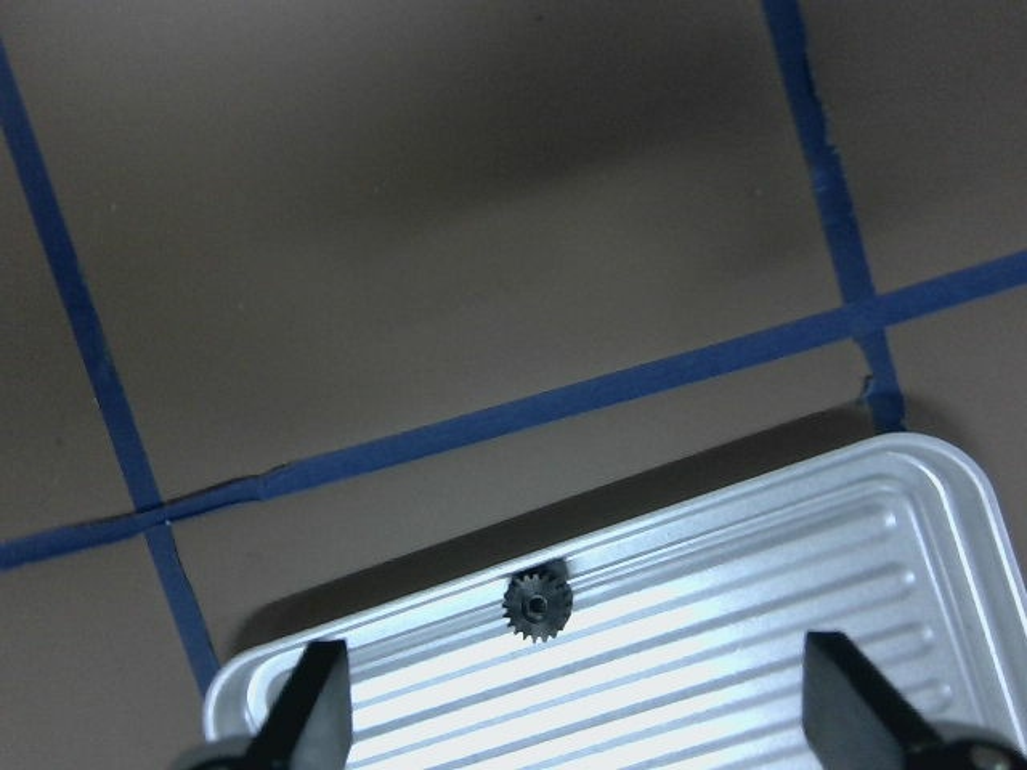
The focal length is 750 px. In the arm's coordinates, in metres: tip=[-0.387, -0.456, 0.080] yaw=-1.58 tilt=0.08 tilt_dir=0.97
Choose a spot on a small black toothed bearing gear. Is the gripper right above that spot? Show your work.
Small black toothed bearing gear: at (536, 602)
Spot straight below the gripper: (571, 552)
Error right in the image ≈ -0.011 m
Error up in the image ≈ -0.015 m
Image right, in the arm's axes = (cos(yaw), sin(yaw)) = (cos(-1.58), sin(-1.58)) = (-0.009, -1.000)
Image up, in the arm's axes = (-sin(yaw), cos(yaw)) = (1.000, -0.009)
Move = error right · image right + error up · image up = -0.011 · (-0.009, -1.000) + (-0.015) · (1.000, -0.009) = (-0.015, 0.011) m
Target = tip + move = (-0.387, -0.456) + (-0.015, 0.011) = (-0.402, -0.445) m
Length of the move = √((-0.015)² + 0.011²) = 0.019 m
Lined up (within 0.02 m)? 0.019 < 0.02, so yes
